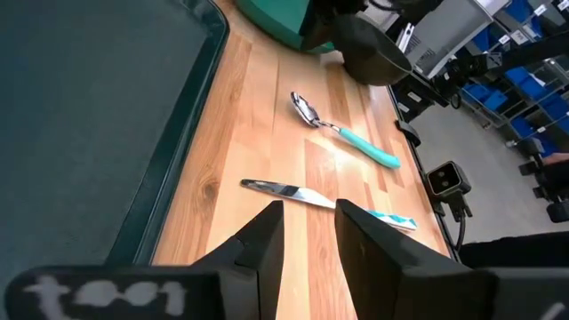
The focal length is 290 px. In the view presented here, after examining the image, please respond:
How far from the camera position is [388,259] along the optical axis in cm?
6.5

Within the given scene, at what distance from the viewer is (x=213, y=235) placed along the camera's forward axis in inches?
8.26

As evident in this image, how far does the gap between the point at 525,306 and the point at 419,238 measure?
0.356m

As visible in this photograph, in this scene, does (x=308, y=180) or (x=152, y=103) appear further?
(x=308, y=180)

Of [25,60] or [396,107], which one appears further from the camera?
[396,107]

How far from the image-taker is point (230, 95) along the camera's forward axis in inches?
12.44

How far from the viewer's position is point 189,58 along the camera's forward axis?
12.14 inches

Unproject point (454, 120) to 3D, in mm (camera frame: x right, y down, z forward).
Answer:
(2073, -526, 3521)

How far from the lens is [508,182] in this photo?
3230 millimetres

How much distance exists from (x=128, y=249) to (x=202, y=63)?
0.700ft

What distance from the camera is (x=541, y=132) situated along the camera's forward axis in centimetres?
373.6

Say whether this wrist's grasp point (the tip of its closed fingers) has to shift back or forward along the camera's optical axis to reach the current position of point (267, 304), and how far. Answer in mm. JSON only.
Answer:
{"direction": "back", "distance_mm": 47}

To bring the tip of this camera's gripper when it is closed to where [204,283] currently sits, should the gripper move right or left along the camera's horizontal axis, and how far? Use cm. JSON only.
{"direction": "left", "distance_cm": 2.0}

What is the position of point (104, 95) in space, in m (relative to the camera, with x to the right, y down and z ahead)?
(-0.142, -0.053, 0.223)

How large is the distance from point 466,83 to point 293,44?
566mm

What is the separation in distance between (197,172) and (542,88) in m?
4.782

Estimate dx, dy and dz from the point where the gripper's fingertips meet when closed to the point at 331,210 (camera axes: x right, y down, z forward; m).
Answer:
(0.036, 0.029, 0.187)

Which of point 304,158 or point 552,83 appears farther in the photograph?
point 552,83

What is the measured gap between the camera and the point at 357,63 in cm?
52.4

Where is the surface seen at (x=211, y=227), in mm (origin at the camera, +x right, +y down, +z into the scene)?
(-56, 47, 213)

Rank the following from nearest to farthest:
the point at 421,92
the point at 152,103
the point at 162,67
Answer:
the point at 152,103 < the point at 162,67 < the point at 421,92

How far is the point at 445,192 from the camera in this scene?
41.8cm

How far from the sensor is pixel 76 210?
0.167 metres

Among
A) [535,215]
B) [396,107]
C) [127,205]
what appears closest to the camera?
[127,205]

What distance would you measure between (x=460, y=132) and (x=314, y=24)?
358.5 cm

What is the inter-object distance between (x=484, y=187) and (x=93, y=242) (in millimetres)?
3274

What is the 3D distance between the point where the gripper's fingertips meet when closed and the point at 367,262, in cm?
3.6
